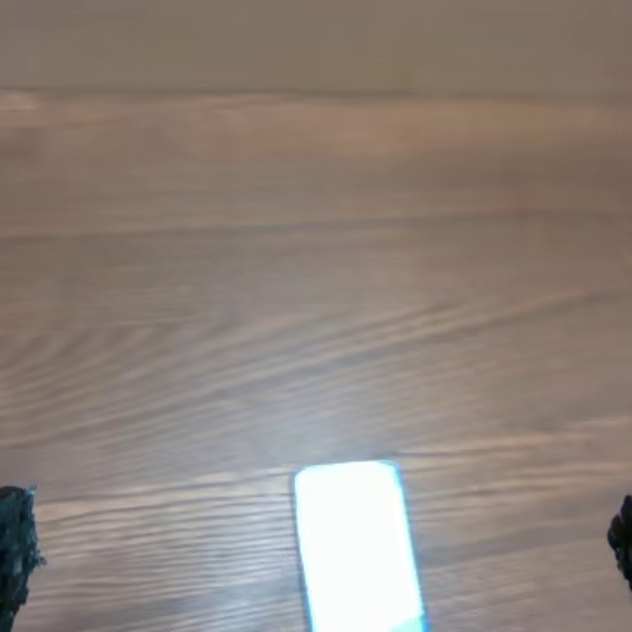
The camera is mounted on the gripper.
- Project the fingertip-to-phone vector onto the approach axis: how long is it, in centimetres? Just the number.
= 23.1
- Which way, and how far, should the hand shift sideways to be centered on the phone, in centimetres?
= right by 2.8
